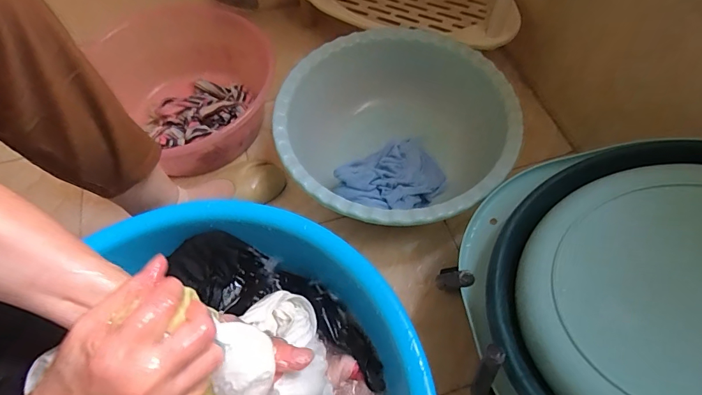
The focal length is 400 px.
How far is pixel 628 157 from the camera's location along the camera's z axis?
17.19 inches

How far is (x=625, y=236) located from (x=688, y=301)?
0.237 feet

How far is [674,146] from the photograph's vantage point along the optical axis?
421 millimetres

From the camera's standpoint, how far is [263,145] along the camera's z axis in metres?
0.80

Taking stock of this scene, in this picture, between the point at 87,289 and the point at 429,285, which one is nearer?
the point at 87,289

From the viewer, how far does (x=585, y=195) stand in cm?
42.9

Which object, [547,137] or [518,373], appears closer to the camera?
[518,373]

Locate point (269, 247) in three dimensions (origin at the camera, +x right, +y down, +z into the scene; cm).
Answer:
(-10.7, 6.6, 52.2)

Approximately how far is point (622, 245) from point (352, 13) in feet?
2.12

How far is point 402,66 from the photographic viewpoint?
73.7 cm

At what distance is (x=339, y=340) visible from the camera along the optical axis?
0.49m

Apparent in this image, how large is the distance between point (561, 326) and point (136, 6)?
94.6 cm

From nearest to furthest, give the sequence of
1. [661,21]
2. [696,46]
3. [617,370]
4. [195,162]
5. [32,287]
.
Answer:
[32,287] → [617,370] → [696,46] → [661,21] → [195,162]

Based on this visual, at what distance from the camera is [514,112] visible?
621 mm

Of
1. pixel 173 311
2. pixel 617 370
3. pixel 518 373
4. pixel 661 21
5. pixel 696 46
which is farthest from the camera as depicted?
pixel 661 21

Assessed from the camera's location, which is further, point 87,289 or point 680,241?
point 680,241

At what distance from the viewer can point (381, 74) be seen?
75.0 centimetres

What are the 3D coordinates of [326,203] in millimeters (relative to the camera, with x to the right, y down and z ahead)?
(-34, 8, 554)

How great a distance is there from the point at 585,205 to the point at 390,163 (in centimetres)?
28.8

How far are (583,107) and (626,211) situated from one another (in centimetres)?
39.3

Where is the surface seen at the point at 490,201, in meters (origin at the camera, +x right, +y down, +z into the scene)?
(0.181, 0.005, 0.517)

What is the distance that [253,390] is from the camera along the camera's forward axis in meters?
0.29

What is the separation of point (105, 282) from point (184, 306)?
8.6 centimetres
